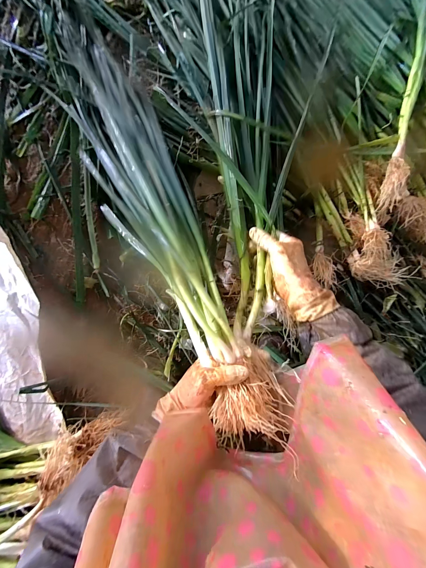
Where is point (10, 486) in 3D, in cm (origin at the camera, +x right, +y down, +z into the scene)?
(-34.7, 34.7, 40.7)

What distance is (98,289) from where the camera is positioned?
47.8 cm

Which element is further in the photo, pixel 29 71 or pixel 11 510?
pixel 29 71

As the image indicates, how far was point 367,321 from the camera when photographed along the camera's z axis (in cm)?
50.4

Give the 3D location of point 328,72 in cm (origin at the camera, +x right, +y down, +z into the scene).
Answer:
(22.7, -41.5, 46.7)

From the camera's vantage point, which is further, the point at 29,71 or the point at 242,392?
the point at 29,71

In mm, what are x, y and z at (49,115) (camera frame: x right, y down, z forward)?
(-323, -334, 470)

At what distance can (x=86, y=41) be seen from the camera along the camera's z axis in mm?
457

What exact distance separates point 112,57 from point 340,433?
2.275ft

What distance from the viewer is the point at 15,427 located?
468mm

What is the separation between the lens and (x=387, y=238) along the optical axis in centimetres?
46.7

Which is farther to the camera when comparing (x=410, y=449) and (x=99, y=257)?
(x=99, y=257)

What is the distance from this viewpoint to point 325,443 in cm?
20.8

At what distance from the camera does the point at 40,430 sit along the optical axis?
467 millimetres

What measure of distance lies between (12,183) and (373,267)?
0.73 metres

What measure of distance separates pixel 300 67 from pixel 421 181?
337mm

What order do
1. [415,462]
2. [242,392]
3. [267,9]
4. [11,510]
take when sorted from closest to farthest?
1. [415,462]
2. [242,392]
3. [11,510]
4. [267,9]

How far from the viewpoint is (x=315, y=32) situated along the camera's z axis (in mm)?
468

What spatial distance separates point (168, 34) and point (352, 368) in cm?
62.5

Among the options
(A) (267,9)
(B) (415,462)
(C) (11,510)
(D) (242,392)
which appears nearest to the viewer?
(B) (415,462)

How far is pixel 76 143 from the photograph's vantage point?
0.45 metres

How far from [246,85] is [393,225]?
16.40 inches

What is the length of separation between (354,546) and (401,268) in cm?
48.9
